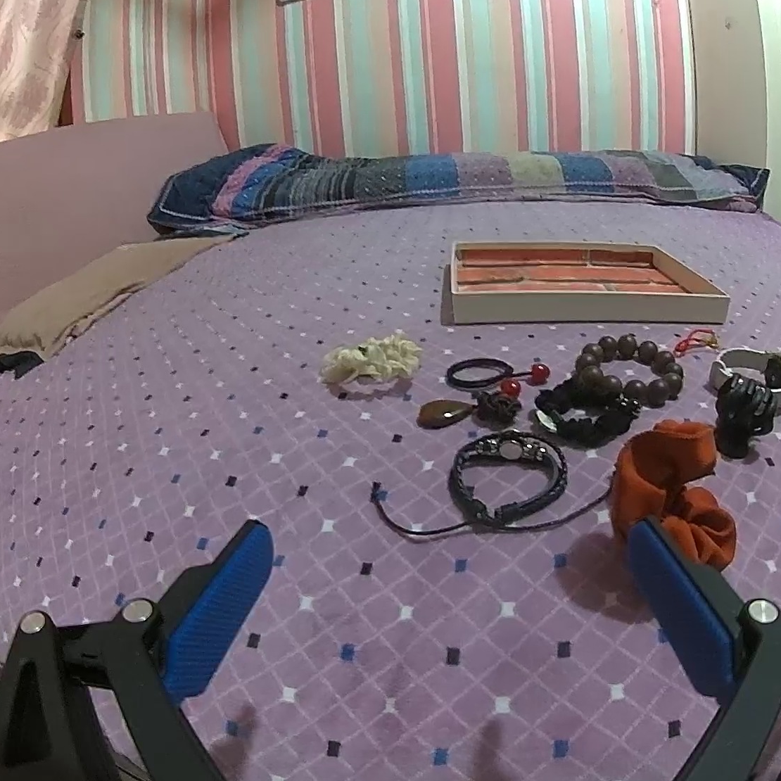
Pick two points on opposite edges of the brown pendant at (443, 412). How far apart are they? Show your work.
True size ≈ 4.1 cm
Edge pixels: (417, 416), (473, 409)
Size in pixels = sqrt((473 - 417)^2 + (416 - 409)^2) = 56 px
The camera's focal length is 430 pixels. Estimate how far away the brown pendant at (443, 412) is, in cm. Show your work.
Distance = focal length * true size / size in pixels = 430 * 4.1 / 56 = 31.5 cm
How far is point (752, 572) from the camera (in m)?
0.18
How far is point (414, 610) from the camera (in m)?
0.20
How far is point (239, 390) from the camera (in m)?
0.36
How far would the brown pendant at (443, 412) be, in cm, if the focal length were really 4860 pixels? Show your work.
Distance = focal length * true size / size in pixels = 4860 * 4.1 / 56 = 355.8 cm
